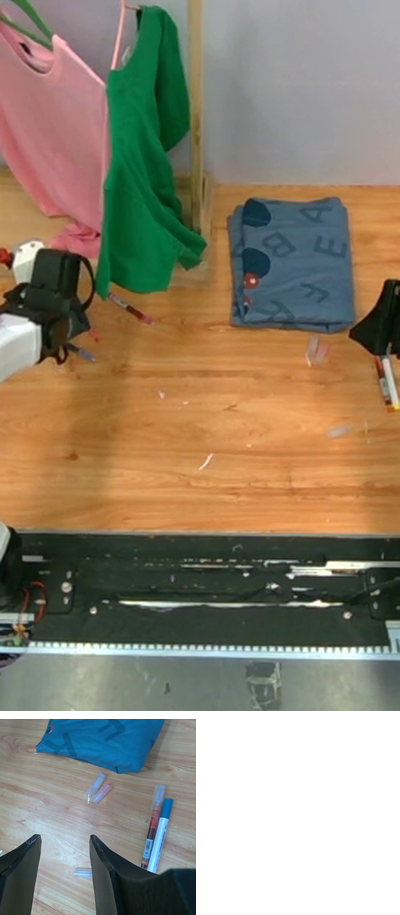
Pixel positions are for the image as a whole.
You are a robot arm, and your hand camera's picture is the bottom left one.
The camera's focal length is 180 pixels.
1. Where does the folded blue cloth at (105, 739) sit laterally compared with the fingertips, in cm?
5.6 centimeters right, roughly.
2. Along the direction of approach, how far does the folded blue cloth at (105, 739) lie ahead of the tips, in cm?
Roughly 18.2 centimeters.
